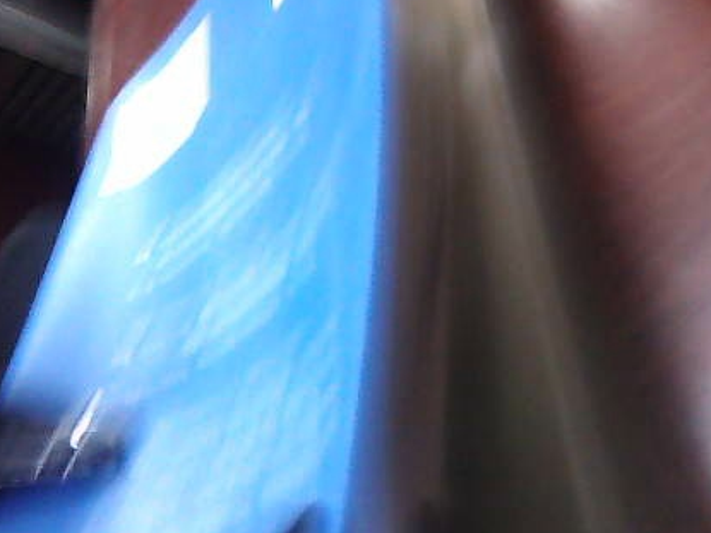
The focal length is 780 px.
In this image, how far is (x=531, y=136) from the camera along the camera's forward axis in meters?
0.150

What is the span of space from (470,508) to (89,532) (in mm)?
108

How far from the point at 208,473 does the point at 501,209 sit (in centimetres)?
8.8

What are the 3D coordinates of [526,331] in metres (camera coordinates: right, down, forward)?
(0.030, 0.011, 0.135)

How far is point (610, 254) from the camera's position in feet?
0.448

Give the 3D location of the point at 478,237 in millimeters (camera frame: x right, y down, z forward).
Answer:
(23, -5, 146)

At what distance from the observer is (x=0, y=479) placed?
0.646 feet

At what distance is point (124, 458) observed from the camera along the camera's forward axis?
201 millimetres

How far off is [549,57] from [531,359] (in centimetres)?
6.4

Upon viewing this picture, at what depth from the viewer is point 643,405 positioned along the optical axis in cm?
12.6

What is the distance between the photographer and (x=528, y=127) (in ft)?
0.497

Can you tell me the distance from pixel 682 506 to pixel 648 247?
4.2 cm

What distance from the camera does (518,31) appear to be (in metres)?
0.161

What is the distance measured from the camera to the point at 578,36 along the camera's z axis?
0.505 feet

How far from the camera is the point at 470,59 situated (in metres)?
0.164

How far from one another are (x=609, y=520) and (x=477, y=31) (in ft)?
0.334

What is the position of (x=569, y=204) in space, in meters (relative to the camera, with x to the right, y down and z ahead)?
(0.040, -0.012, 0.143)
